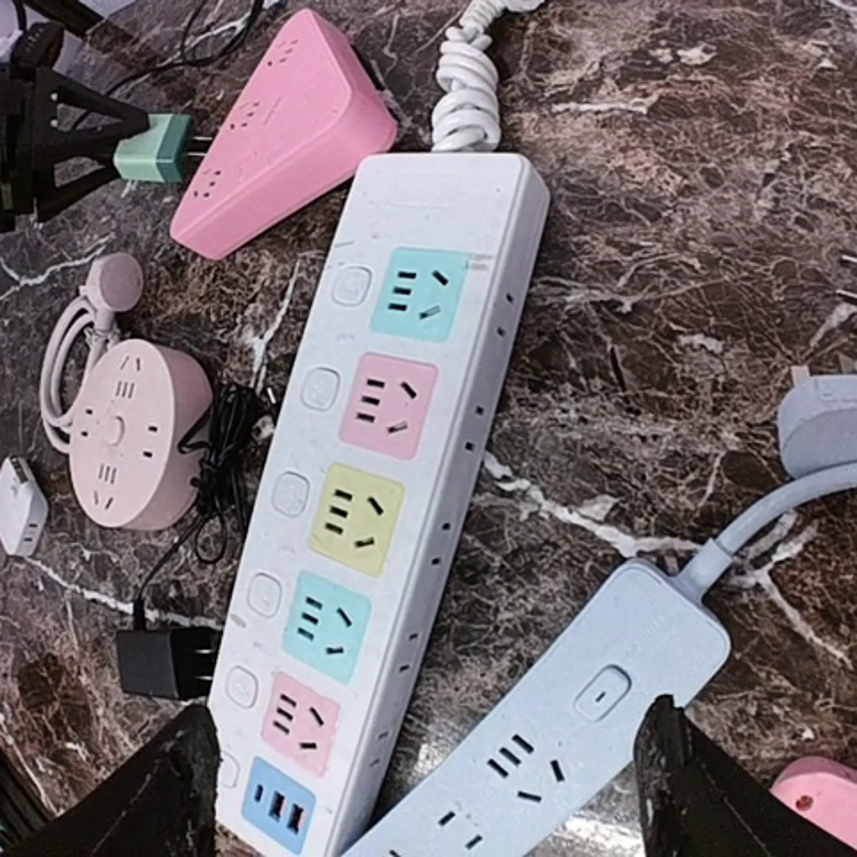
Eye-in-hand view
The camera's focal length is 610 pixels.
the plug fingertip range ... 363 mm
